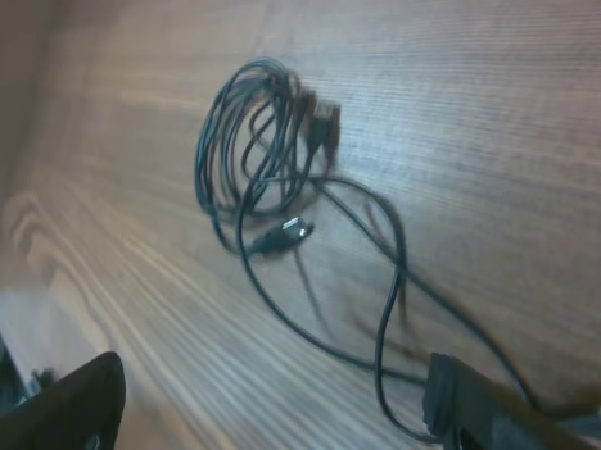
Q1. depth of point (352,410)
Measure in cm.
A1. 23.2cm

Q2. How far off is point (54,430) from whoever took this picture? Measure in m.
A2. 0.064m

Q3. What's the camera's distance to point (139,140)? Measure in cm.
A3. 44.4cm

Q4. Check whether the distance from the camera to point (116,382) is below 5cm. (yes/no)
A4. no

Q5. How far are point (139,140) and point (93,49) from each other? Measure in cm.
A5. 24.0cm

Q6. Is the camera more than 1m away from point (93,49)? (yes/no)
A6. no

